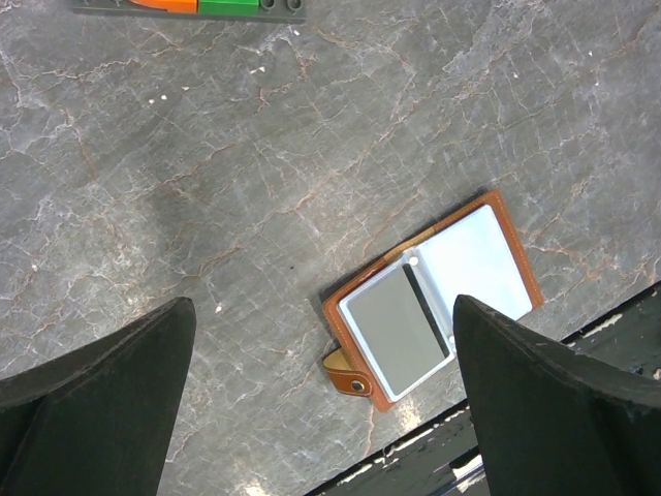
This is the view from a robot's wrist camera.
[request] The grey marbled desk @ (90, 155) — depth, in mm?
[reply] roughly 251 millimetres
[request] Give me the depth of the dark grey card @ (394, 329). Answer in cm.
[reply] roughly 31.7 centimetres
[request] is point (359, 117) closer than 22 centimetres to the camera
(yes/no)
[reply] no
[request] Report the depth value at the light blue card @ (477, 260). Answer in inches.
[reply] roughly 13.0 inches
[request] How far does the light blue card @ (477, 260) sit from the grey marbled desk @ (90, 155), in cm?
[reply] roughly 26.5 centimetres
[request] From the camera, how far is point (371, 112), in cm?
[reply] roughly 29.8 centimetres
